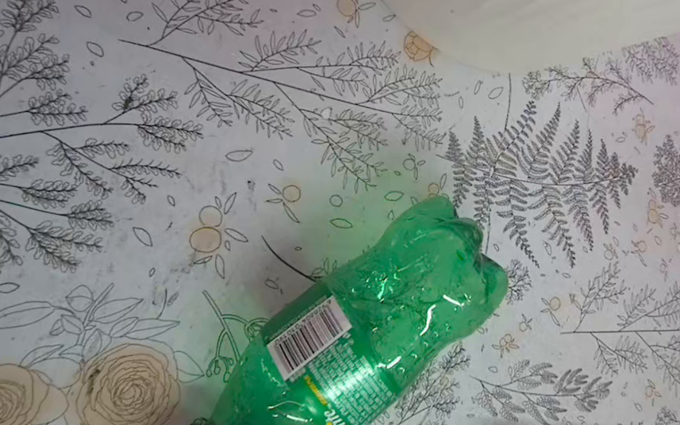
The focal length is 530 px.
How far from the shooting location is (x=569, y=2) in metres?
0.198

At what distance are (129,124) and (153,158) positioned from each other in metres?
0.017

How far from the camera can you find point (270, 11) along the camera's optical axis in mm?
279

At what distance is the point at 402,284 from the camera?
0.760 ft

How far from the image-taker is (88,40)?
0.849ft

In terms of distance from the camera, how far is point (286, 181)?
0.281 metres

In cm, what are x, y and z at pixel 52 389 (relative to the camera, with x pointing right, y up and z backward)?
(-10.7, -6.4, -25.6)

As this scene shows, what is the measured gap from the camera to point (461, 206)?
30.8cm

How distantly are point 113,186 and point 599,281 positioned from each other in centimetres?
28.4

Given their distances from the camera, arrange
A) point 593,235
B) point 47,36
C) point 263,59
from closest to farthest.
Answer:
point 47,36 → point 263,59 → point 593,235

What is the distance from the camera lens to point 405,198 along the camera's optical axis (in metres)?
0.298

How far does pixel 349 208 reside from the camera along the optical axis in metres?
0.290

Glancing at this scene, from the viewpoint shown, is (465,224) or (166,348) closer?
(465,224)

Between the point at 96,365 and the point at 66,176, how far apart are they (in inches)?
2.92

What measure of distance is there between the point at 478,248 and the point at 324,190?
91 millimetres

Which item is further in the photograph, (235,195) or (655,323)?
(655,323)

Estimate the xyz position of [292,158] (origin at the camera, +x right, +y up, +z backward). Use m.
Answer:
(-0.020, 0.026, -0.281)

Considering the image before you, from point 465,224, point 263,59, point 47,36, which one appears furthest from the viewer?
point 263,59

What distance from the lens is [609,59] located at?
342 millimetres

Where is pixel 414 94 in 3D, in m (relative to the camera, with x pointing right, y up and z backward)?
(0.044, 0.063, -0.300)

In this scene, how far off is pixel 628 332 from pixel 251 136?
10.90 inches

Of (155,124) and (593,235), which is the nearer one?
(155,124)

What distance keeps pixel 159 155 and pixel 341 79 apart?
0.298ft
